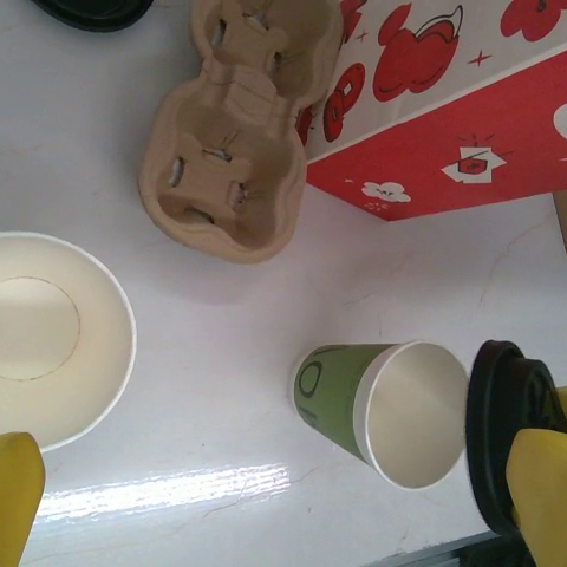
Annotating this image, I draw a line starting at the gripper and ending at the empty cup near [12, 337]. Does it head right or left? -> left
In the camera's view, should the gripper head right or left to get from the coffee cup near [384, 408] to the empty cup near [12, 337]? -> left
